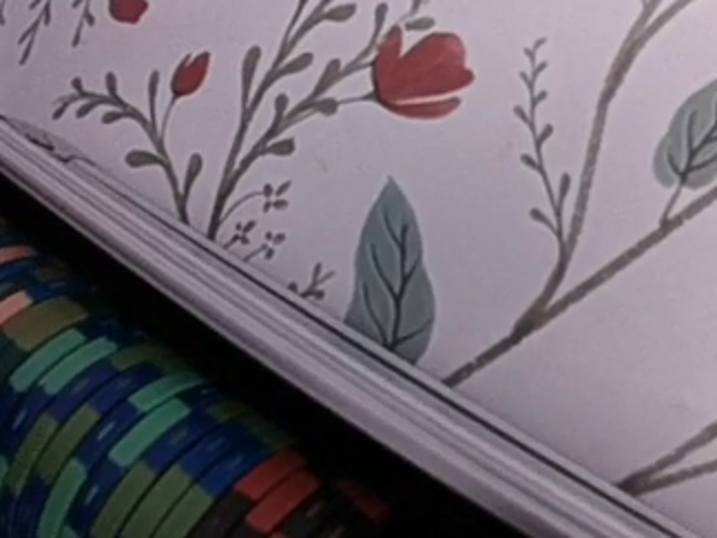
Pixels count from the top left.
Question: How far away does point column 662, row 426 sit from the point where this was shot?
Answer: Around 98 millimeters

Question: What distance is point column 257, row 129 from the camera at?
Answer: Around 125 millimeters

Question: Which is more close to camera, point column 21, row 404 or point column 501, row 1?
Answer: Point column 21, row 404

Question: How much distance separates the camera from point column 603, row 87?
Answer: Around 105 millimeters

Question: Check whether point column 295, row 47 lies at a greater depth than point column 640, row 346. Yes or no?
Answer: Yes

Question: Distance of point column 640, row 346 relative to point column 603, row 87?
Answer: Around 39 millimeters

